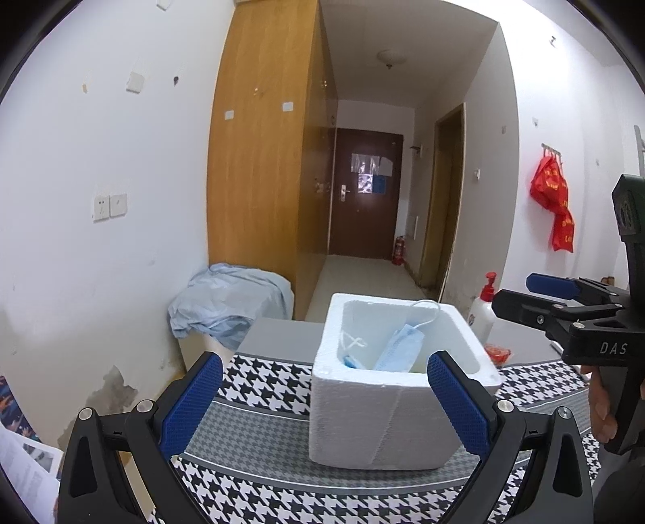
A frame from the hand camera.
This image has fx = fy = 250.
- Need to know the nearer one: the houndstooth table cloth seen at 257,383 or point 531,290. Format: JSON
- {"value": "point 531,290"}
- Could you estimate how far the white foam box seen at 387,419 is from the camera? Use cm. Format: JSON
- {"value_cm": 19.6}
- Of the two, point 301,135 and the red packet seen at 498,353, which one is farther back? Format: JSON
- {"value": "point 301,135"}
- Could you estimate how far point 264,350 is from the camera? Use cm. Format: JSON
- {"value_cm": 47.0}
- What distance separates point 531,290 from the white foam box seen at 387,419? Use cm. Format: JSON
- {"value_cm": 18.7}
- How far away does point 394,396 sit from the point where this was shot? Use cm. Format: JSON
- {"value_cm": 18.4}
